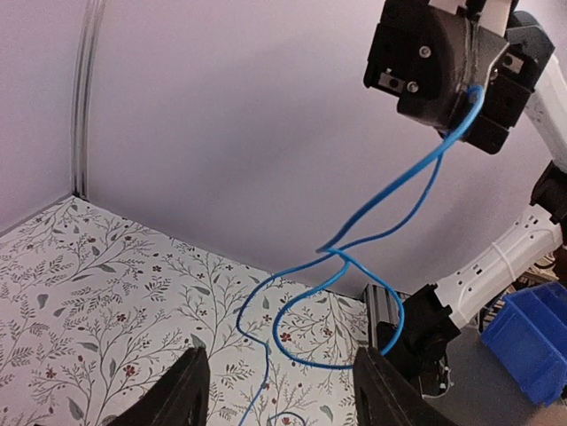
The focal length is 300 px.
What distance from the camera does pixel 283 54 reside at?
1.544 ft

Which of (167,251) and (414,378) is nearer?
(414,378)

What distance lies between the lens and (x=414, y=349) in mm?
354

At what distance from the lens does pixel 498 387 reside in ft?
1.302

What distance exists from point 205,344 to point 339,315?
9.67 inches

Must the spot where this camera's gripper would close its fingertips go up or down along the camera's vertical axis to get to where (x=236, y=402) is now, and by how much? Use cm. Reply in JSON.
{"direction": "down", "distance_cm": 18.8}

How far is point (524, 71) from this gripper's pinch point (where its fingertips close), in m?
0.199

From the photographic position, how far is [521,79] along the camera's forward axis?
12.9 cm

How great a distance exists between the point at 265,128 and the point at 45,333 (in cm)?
48.6

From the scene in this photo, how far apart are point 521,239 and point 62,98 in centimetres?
85.5

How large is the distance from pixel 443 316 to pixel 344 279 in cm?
30.8

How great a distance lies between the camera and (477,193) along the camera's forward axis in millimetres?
501

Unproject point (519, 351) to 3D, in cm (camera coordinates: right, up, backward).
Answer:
(46.5, -27.8, -41.5)

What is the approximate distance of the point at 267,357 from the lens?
1.300ft

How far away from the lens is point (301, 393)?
353mm

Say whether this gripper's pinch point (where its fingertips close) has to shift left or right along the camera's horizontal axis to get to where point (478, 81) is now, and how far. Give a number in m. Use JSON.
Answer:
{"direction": "right", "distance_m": 0.075}

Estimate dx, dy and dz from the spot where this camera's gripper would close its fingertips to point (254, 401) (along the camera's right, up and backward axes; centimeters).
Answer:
(-3.3, -19.0, -23.4)

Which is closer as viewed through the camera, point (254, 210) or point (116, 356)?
point (116, 356)

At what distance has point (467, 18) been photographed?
12.1 centimetres

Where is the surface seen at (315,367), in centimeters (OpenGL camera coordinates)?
(5.1, -23.1, -39.8)

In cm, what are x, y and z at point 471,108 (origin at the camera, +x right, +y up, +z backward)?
(6.7, 3.5, -8.8)

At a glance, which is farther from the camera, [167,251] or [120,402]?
[167,251]

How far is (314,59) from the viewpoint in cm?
46.6

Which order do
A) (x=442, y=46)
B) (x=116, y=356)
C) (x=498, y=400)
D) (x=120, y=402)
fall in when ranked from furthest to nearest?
(x=498, y=400)
(x=116, y=356)
(x=120, y=402)
(x=442, y=46)

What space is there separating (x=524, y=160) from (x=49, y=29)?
37.77 inches

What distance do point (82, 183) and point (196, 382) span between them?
0.746 m

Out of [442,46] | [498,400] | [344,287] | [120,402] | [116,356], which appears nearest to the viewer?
[442,46]
